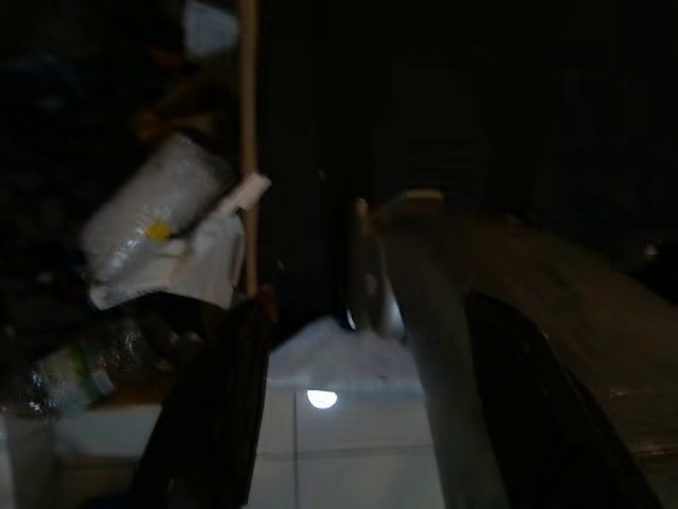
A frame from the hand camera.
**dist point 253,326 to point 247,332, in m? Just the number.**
0.004

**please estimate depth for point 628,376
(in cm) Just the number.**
10.6

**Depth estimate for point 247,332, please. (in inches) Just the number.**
3.5

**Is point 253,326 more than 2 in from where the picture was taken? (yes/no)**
Yes

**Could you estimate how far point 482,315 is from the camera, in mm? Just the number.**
98

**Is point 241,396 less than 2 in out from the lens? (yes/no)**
No

